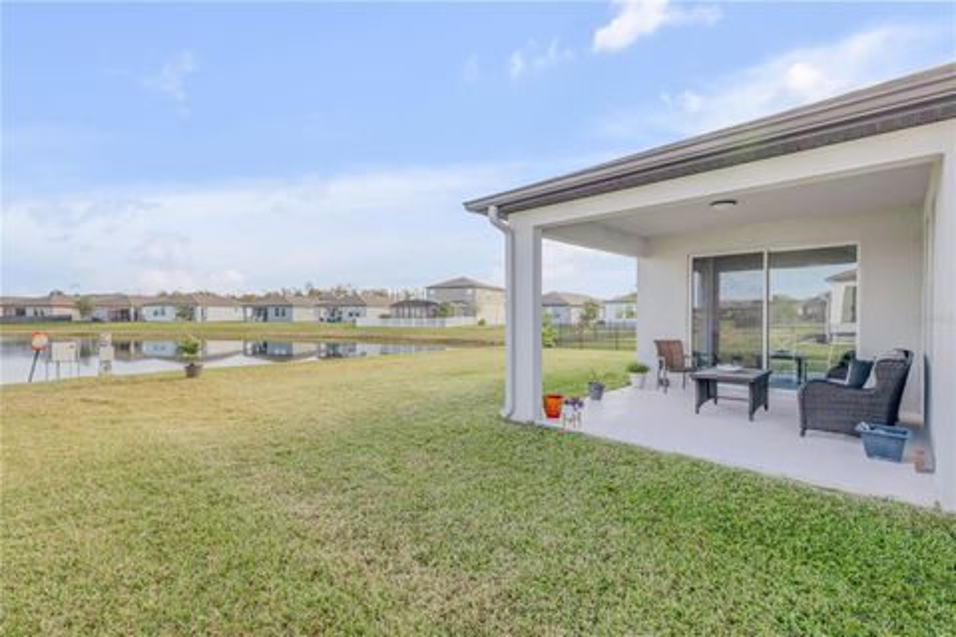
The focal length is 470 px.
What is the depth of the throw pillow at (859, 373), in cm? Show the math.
Edges: (862, 359), (855, 388)
Actual size ≈ 31.3 cm
Size in the image = √((862 − 855)² + (388 − 359)²) = 30 px
Depth = focal length × actual size / size in the image = 470 × 31.3 / 30 = 490.4 cm
